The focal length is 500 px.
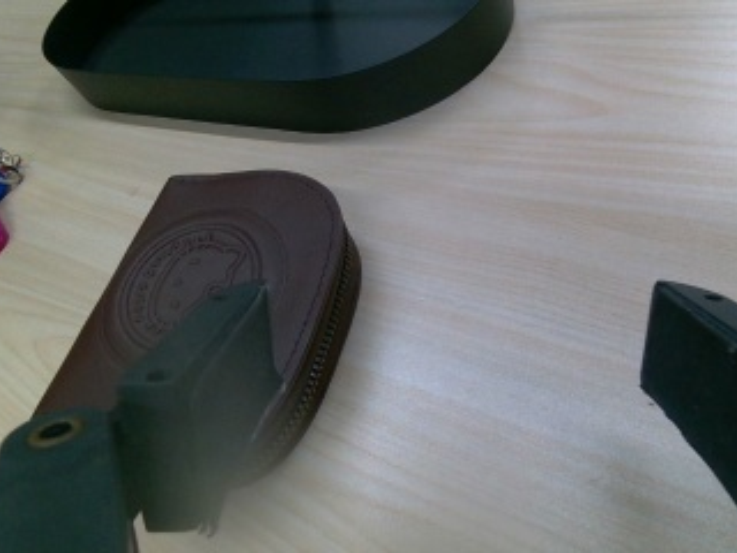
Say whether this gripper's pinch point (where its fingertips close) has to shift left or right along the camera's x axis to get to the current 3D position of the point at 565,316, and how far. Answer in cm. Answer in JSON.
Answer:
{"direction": "right", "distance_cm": 4.3}

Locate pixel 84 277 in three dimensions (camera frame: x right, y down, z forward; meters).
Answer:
(-0.126, 0.001, 0.235)

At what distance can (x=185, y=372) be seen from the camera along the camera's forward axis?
7.0cm

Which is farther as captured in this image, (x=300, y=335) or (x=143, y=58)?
(x=143, y=58)

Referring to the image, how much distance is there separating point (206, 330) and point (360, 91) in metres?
0.159

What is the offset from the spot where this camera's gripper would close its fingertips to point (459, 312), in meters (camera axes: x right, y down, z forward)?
(0.011, 0.006, 0.054)

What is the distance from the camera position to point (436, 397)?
152mm

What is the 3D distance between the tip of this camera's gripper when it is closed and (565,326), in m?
0.059

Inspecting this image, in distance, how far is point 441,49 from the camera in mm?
207

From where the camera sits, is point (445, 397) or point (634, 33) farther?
point (634, 33)

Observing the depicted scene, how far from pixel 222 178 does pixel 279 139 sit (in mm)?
60

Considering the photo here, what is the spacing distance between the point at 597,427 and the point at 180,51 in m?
0.322

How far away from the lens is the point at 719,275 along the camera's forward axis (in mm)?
143

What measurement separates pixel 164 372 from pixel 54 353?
0.175m

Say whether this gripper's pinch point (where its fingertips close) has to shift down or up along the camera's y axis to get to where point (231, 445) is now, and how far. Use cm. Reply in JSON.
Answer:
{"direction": "down", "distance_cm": 2.1}

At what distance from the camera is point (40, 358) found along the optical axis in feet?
0.704

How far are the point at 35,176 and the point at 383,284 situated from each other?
0.759ft

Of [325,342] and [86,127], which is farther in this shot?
[86,127]

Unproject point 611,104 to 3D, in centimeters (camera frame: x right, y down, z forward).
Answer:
(9.8, -6.9, 19.2)

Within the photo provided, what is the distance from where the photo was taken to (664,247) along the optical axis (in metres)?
0.154

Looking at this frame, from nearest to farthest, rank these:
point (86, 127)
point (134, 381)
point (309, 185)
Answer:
1. point (134, 381)
2. point (309, 185)
3. point (86, 127)

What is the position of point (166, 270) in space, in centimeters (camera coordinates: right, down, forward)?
(-6.8, -0.2, 17.7)

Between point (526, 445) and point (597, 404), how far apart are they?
2.3 centimetres

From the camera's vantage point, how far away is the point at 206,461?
7.4 centimetres

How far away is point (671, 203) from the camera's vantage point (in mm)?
161

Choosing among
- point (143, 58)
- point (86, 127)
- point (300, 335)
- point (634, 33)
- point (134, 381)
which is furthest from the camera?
point (143, 58)

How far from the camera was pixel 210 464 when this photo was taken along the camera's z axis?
0.076 meters
